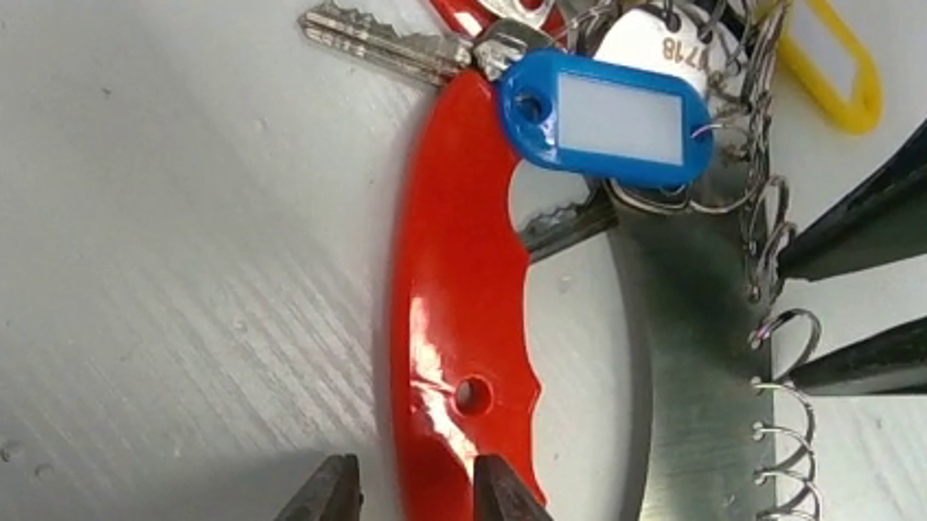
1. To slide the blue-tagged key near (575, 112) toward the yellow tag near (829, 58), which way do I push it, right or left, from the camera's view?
right
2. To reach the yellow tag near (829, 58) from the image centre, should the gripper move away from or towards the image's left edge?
away from
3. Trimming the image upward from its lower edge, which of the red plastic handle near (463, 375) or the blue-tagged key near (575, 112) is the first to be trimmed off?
the red plastic handle
